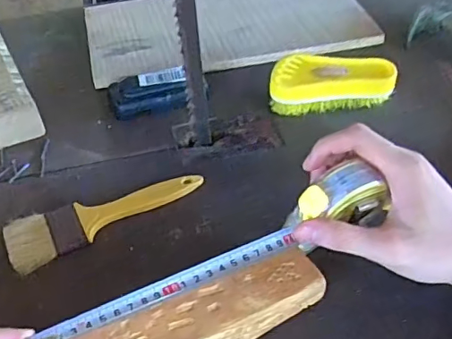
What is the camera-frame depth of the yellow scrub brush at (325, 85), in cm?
53.0
